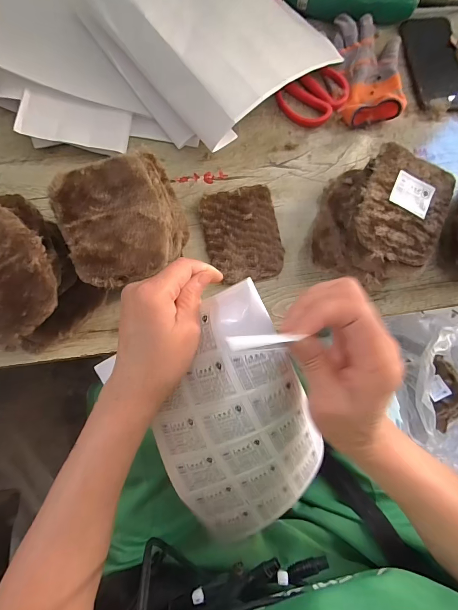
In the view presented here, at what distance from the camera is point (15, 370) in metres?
0.688

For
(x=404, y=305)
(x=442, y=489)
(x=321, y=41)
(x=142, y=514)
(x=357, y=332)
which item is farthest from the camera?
(x=321, y=41)

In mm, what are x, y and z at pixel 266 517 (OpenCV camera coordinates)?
(37, 211, 318)

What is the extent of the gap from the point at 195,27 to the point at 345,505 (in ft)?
1.953

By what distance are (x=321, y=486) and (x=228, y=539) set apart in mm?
126

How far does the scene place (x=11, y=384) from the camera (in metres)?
0.682

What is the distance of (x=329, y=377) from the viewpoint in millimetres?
202

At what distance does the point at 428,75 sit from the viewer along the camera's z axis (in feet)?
1.626

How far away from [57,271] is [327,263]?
28.7 cm

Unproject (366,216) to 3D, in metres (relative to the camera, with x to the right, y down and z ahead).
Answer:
(0.146, -0.095, 0.340)

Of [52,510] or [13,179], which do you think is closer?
[52,510]

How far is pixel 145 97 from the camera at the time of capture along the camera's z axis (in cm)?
43.0

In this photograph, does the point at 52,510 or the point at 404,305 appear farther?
the point at 404,305

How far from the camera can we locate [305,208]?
1.412 feet

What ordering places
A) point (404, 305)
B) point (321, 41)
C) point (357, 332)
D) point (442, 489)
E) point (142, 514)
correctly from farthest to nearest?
point (321, 41)
point (404, 305)
point (142, 514)
point (442, 489)
point (357, 332)

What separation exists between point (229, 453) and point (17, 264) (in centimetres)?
26.0

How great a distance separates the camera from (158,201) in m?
0.332

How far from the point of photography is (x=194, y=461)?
281mm

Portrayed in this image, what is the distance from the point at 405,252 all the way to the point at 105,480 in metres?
0.349

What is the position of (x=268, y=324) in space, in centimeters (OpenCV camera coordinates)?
(2.9, 1.4, 23.4)

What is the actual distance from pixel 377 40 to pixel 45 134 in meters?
0.507

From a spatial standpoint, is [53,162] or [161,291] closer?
[161,291]

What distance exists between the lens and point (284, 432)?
0.280 meters
